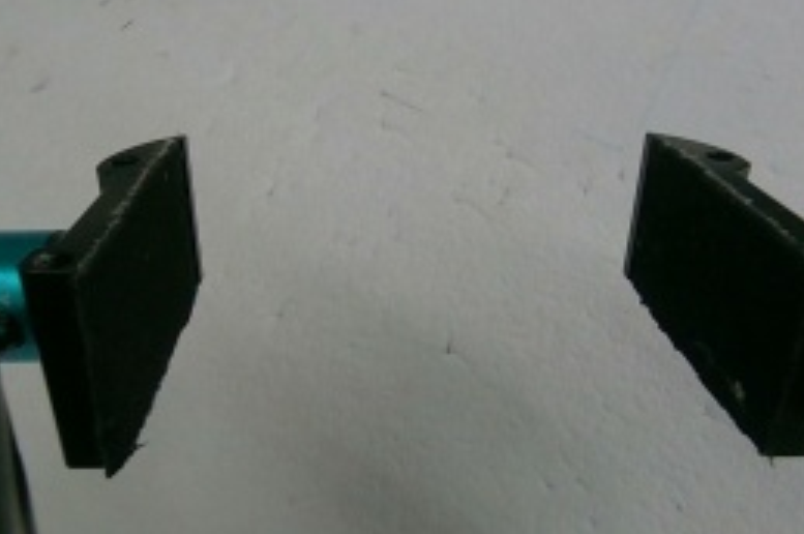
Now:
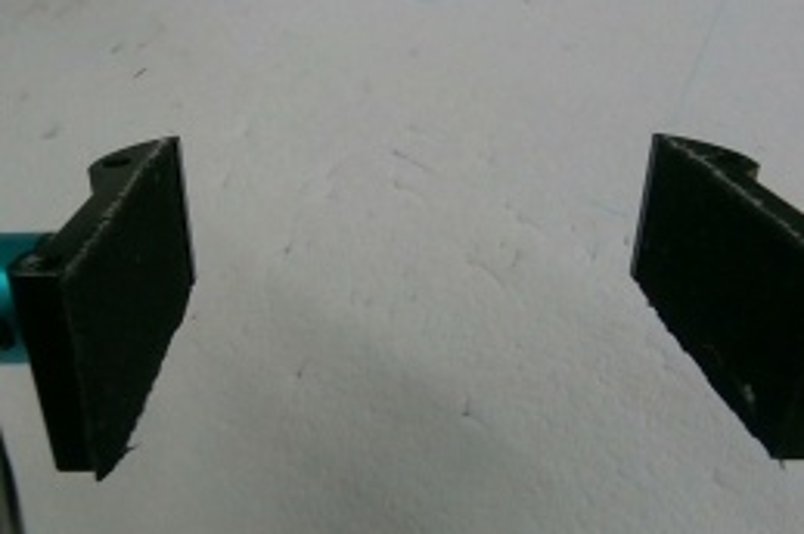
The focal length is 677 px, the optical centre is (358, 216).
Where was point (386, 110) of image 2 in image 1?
[374, 51]
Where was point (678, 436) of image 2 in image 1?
[668, 369]
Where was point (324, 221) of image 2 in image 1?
[308, 164]
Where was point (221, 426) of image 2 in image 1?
[202, 365]
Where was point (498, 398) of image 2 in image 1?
[481, 334]
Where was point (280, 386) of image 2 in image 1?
[261, 325]
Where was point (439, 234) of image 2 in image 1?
[425, 173]
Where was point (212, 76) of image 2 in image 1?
[199, 24]
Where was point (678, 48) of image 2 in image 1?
out of view
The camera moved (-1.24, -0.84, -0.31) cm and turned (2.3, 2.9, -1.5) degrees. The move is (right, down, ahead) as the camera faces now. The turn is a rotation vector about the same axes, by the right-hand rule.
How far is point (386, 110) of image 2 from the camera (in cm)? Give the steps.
Match in image 1: (374, 51)
Lens distortion: small
Without the rotation = (374, 51) rotated by (-2.3, -2.9, 1.5) degrees = (344, 80)
Disparity in x = 344 - 386 = -42 px
Pixels from centre = 344 - 358 = -14 px
Depth = (focal length · move right - pixels from centre · move ahead) / disparity = (677 · (-1.24) - (-14) · (-0.31)) / (-42) = (-839.48 - 4.34) / (-42) = -843.82 / (-42) = 20.1 cm
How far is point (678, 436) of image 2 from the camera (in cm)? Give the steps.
Match in image 1: (668, 369)
Lens distortion: small
Without the rotation = (668, 369) rotated by (-2.3, -2.9, 1.5) degrees = (626, 402)
Disparity in x = 626 - 678 = -52 px
Pixels from centre = 626 - 358 = 268 px
Depth = (focal length · move right - pixels from centre · move ahead) / disparity = (677 · (-1.24) - 268 · (-0.31)) / (-52) = (-839.48 - (-83.08)) / (-52) = -756.4 / (-52) = 14.5 cm
